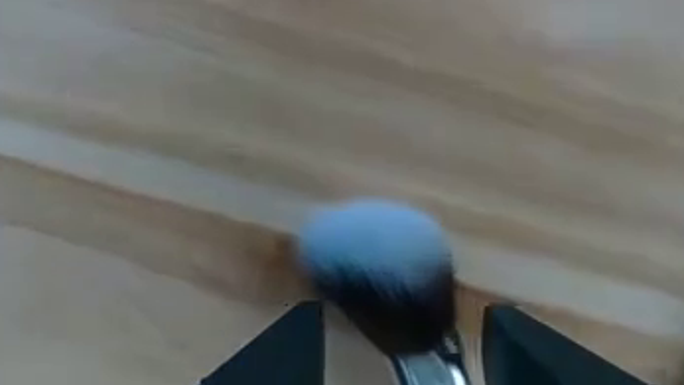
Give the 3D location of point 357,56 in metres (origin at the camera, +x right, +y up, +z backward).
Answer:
(0.002, 0.018, -0.086)

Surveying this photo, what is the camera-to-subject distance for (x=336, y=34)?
0.085 m

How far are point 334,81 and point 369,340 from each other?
4.2cm

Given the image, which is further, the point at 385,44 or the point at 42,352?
the point at 42,352

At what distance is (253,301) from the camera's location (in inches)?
4.02

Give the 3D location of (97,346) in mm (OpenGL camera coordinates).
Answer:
(-41, -26, -107)

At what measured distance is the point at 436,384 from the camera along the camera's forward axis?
0.343ft

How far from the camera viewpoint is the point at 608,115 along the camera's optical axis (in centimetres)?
8.8

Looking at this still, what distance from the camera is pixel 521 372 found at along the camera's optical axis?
0.085m

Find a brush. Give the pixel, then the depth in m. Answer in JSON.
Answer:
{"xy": [399, 308], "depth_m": 0.099}

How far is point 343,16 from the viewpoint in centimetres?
8.4

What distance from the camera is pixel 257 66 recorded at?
0.087 metres

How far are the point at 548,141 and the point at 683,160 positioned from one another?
2.0cm

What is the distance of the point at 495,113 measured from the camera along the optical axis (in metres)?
0.088

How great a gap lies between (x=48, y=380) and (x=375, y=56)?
3.13 inches

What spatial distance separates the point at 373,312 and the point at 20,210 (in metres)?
0.056
